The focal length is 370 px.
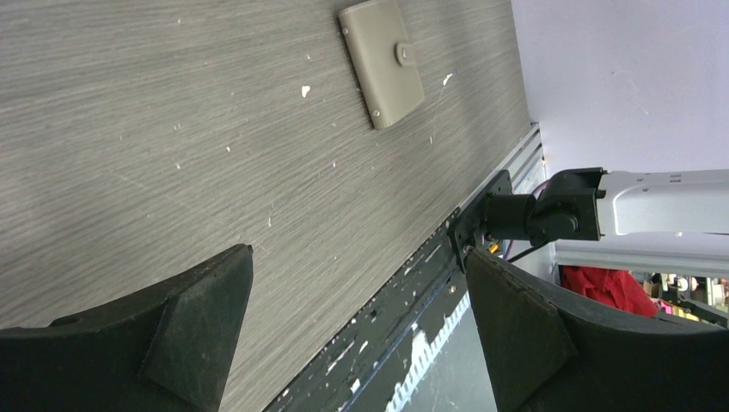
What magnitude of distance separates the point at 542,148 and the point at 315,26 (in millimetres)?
598

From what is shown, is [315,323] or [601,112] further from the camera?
[601,112]

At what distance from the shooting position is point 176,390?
3.47 inches

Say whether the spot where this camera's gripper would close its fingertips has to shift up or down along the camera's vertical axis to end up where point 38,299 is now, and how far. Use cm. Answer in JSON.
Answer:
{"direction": "down", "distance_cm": 2.5}

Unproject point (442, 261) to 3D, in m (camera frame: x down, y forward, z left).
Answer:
(0.063, 0.445, -0.093)

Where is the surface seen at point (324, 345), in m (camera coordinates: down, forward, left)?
(0.112, 0.303, 0.032)

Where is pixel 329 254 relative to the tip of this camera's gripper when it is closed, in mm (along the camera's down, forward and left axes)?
(20, 158, 26)

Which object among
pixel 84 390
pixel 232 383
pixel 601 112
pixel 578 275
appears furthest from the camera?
pixel 578 275

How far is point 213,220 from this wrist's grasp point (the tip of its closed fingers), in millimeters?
125

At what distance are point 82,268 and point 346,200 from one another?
19.1 centimetres

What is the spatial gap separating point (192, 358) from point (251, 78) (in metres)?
0.205

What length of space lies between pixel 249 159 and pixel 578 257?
764 mm

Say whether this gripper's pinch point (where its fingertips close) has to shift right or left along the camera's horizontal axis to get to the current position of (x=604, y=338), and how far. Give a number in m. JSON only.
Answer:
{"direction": "right", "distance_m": 0.044}

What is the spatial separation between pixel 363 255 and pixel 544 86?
54.9 cm

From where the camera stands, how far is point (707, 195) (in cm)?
34.8

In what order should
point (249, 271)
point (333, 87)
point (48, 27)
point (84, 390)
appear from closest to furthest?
point (84, 390) < point (249, 271) < point (48, 27) < point (333, 87)

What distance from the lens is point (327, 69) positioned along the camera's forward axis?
0.305 meters

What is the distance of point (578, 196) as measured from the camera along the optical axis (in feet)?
1.339

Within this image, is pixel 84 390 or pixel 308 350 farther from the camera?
pixel 308 350

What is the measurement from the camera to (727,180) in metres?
0.348

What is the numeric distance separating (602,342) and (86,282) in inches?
8.53

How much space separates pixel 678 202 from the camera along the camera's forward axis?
36.2 cm

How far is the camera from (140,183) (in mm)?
202

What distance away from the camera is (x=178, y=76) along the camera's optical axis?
0.711 feet

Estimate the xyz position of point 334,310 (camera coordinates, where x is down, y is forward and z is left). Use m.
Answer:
(0.086, 0.312, 0.025)

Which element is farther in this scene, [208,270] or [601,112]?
[601,112]

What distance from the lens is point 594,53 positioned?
2.011ft
